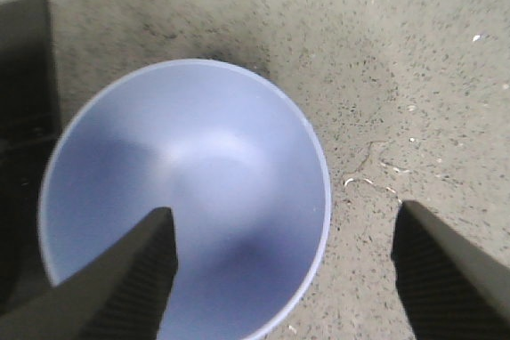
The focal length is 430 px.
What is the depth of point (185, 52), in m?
0.323
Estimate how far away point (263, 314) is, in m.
0.217
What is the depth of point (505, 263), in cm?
26.6
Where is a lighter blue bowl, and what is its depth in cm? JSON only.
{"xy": [197, 137], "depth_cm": 28.9}
